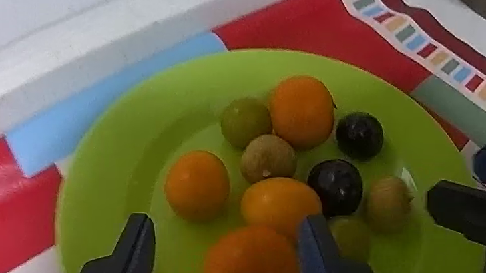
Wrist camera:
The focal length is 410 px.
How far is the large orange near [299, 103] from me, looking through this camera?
around 21.0 cm
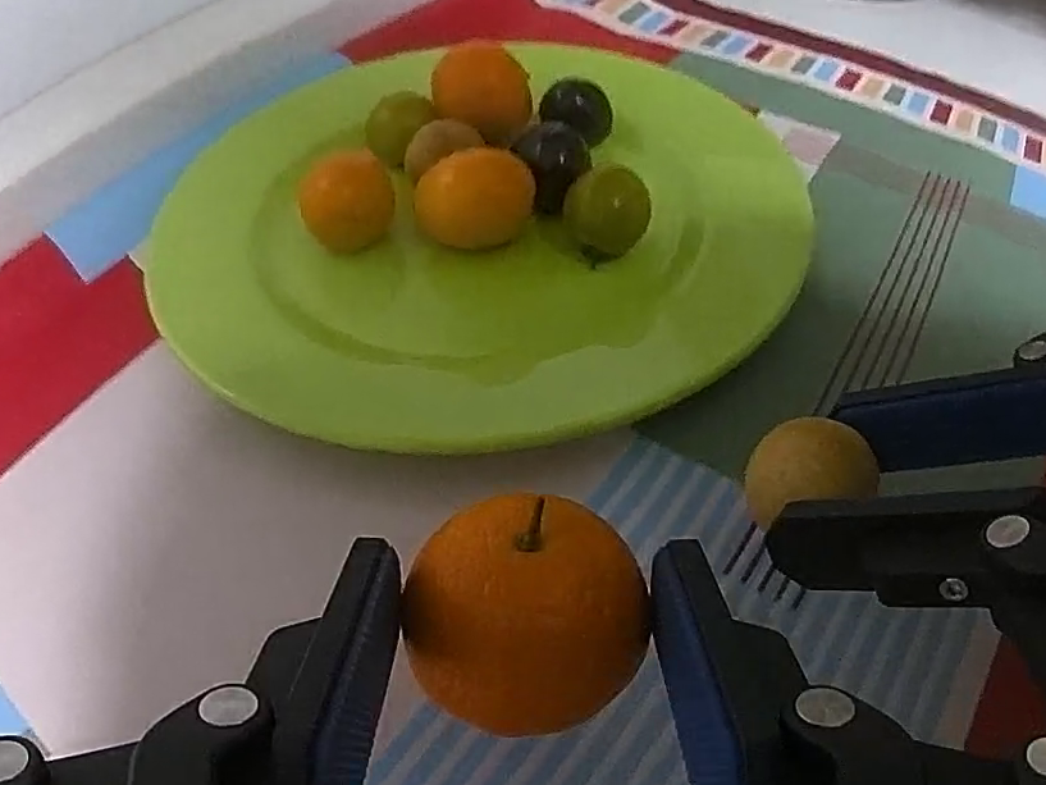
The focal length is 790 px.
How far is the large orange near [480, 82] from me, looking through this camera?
around 26.7 cm
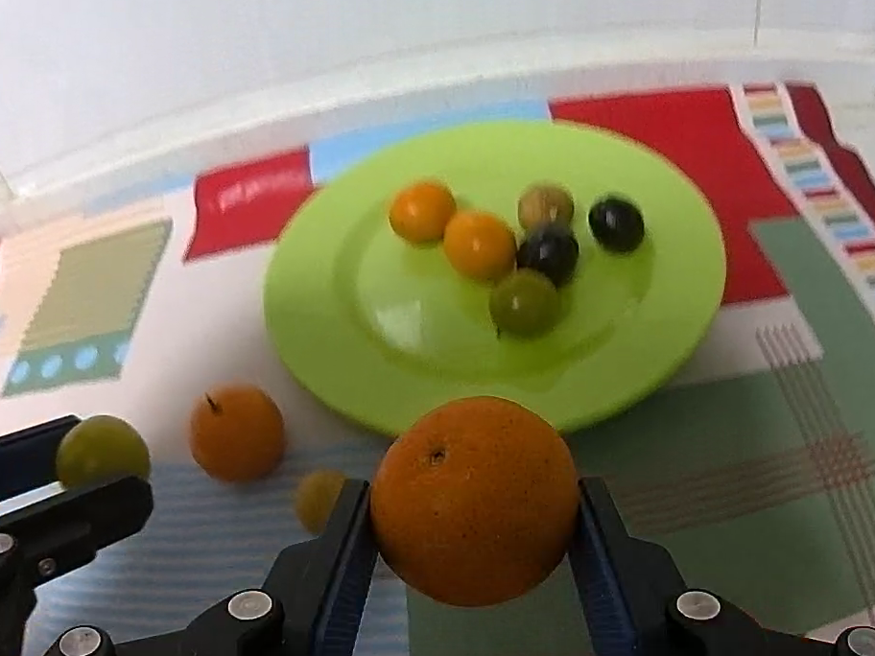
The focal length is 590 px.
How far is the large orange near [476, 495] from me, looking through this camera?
around 9.7 cm
